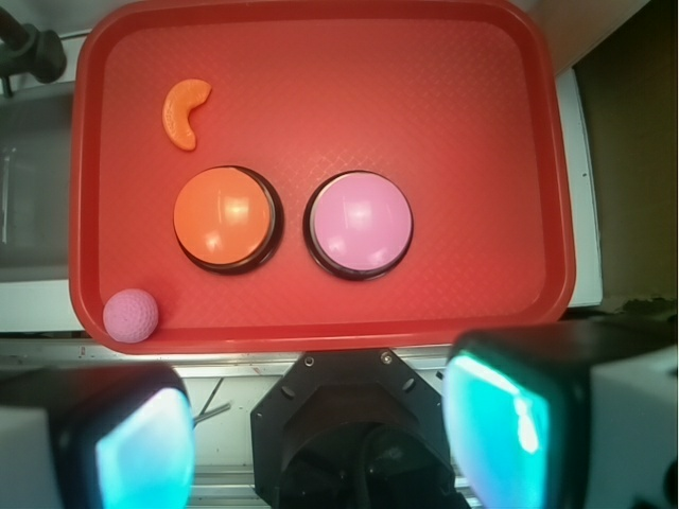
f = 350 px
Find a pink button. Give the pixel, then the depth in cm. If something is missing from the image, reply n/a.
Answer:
(360, 224), 25.3 centimetres
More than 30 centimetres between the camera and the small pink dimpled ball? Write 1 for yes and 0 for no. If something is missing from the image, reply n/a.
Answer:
0
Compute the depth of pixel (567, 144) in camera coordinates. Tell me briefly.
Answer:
About 30.7 centimetres.
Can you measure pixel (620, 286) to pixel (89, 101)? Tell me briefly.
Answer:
Looks like 48.7 centimetres.
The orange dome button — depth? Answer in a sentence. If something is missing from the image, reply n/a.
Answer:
It's 25.0 centimetres away.
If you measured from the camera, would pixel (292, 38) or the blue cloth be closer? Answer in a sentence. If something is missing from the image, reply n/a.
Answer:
n/a
